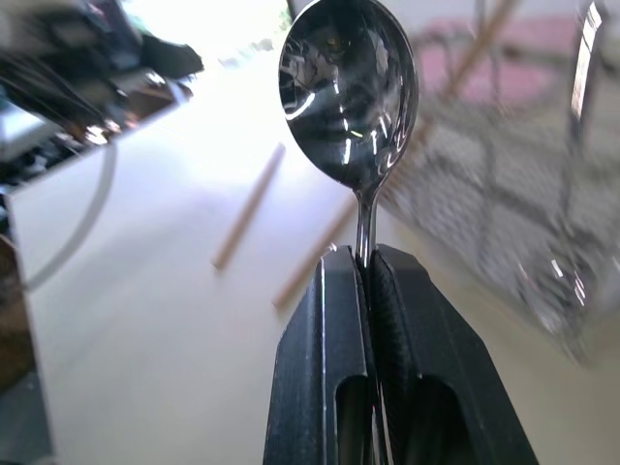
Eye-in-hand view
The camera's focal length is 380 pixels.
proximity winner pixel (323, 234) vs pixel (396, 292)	pixel (396, 292)
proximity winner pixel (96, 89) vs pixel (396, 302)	pixel (396, 302)
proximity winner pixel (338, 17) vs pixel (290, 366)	pixel (290, 366)
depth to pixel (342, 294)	2.9in
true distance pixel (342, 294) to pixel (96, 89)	10.1in
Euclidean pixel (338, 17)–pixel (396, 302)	3.3in
